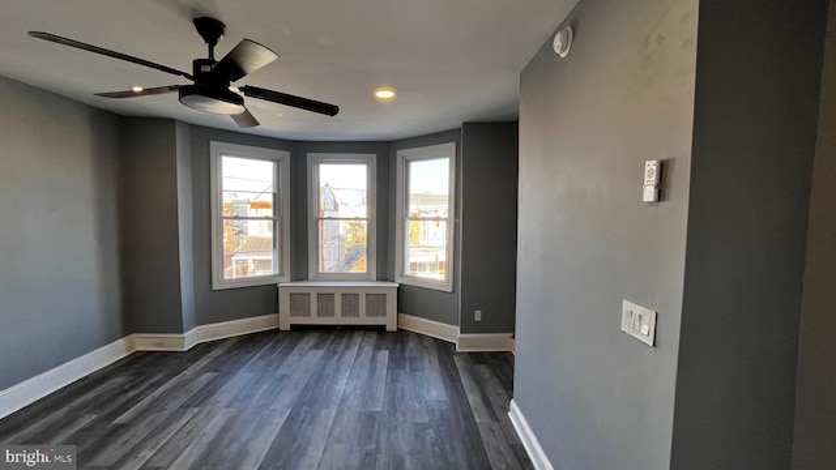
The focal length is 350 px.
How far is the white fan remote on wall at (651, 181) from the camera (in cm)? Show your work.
Edges: (653, 159), (650, 202)
Actual size: about 13.5 cm
Apparent size = sqrt((653 - 650)^2 + (202 - 159)^2) = 43 px
Distance from the camera = focal length * actual size / apparent size = 350 * 13.5 / 43 = 109.9 cm
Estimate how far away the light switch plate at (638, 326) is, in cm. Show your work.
Edges: (623, 300), (653, 346)
Actual size: about 18.5 cm
Apparent size = sqrt((653 - 623)^2 + (346 - 300)^2) = 55 px
Distance from the camera = focal length * actual size / apparent size = 350 * 18.5 / 55 = 117.7 cm
